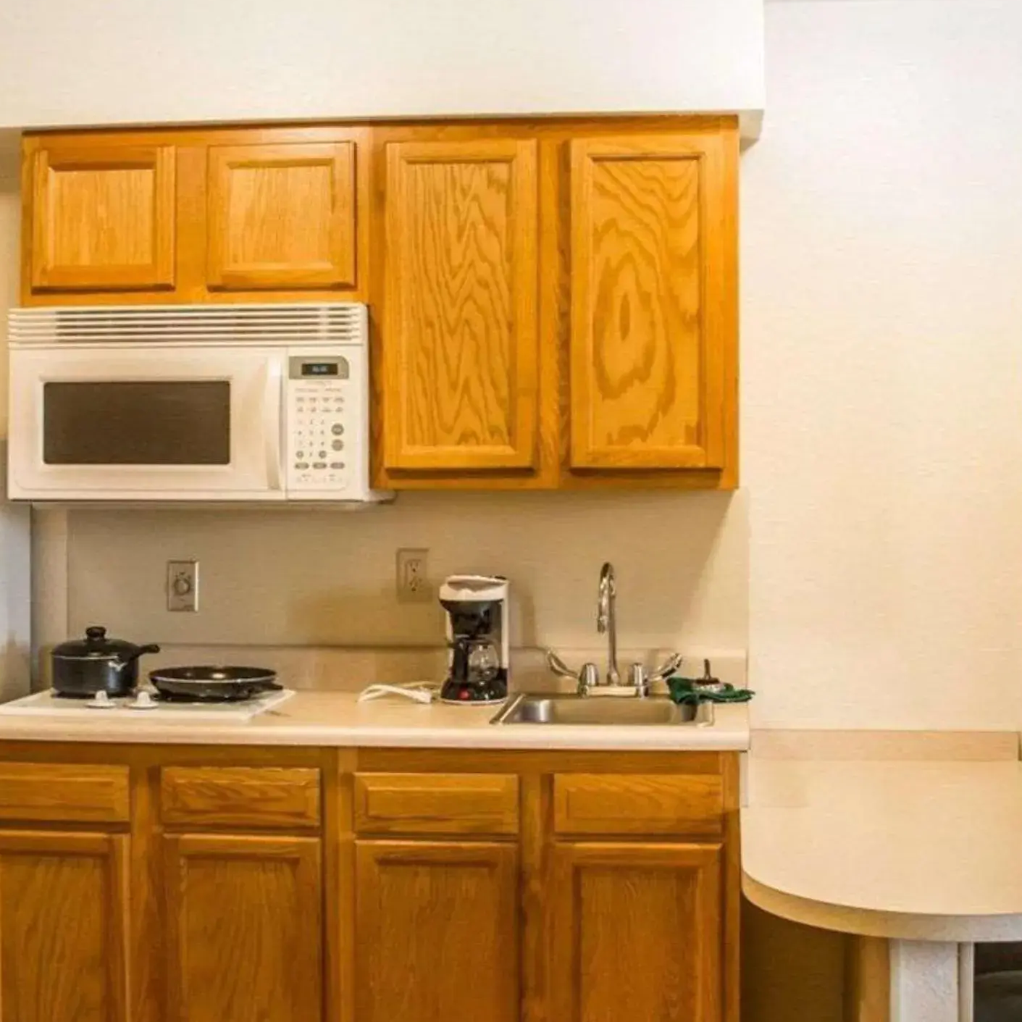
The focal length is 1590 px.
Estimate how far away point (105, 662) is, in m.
3.354
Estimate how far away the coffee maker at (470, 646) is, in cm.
337.9
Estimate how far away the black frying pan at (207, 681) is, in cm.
328.9
